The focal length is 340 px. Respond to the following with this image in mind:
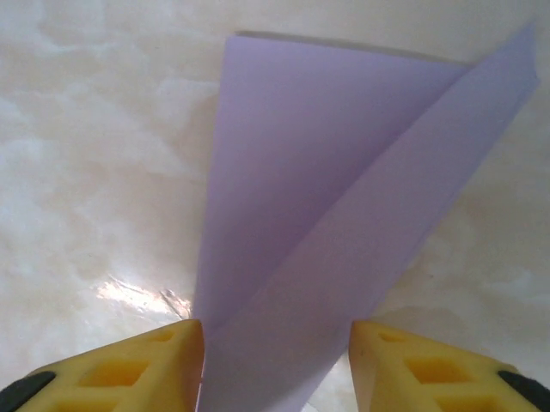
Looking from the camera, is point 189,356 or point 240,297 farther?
point 240,297

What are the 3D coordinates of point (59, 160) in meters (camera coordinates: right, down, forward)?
(-0.068, -0.015, 0.105)

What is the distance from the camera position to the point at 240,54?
0.310 ft

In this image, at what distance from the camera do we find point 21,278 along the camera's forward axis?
0.372 feet

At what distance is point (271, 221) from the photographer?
100 mm

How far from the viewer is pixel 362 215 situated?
0.097 meters

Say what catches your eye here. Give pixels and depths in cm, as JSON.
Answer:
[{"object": "paper plane", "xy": [326, 197], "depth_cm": 9.7}]

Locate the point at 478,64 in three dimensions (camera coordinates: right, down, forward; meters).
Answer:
(0.054, -0.038, 0.089)

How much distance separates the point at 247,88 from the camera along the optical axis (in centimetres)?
9.6

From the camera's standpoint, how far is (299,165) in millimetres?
97

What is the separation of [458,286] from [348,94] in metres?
0.064

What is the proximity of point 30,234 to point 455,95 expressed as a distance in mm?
137

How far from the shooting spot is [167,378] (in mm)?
66

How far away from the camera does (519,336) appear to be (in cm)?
9.9

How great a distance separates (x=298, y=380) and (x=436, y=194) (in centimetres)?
7.1

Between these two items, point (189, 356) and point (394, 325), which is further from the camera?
point (394, 325)

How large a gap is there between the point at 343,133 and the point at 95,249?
86 mm
